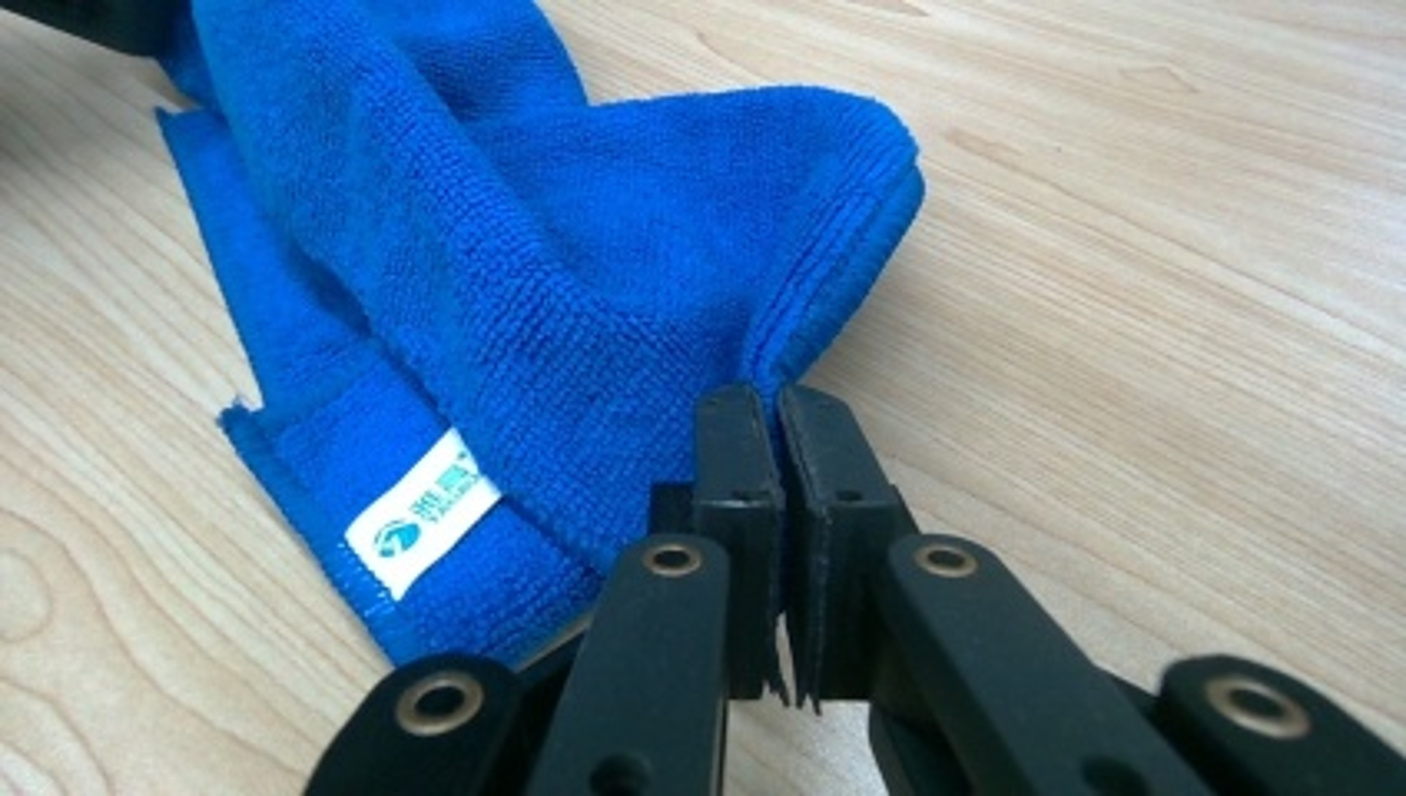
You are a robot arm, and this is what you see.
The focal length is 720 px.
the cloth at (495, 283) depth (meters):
0.124
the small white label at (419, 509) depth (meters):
0.125
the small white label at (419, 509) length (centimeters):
2.8
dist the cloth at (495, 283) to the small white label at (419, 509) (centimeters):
4.1
